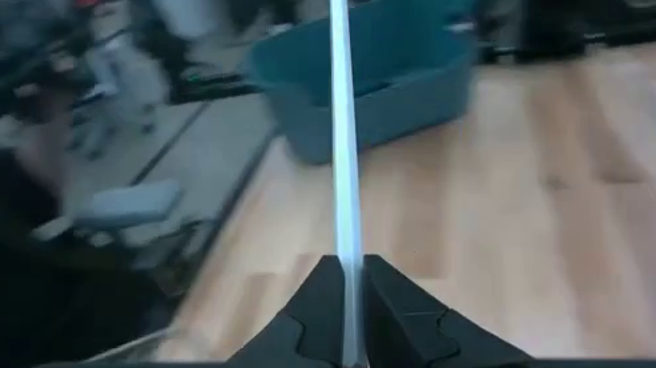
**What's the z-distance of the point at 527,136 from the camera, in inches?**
18.9 in.

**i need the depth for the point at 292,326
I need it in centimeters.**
6.7 cm.

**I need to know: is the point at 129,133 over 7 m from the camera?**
No.

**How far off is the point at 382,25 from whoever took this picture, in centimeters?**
61.3 cm.

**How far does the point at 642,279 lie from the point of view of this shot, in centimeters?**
31.5 cm.

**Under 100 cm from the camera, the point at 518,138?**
Yes.

